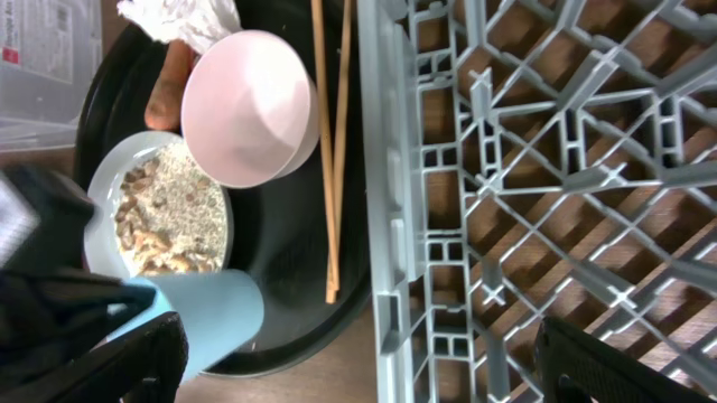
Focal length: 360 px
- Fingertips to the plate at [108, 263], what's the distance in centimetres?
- 38.7 cm.
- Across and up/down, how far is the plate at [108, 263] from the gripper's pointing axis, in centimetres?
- Left: 26.2 cm, then down: 14.7 cm.
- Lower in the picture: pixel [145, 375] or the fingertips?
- Pixel [145, 375].
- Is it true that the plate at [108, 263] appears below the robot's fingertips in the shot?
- No.
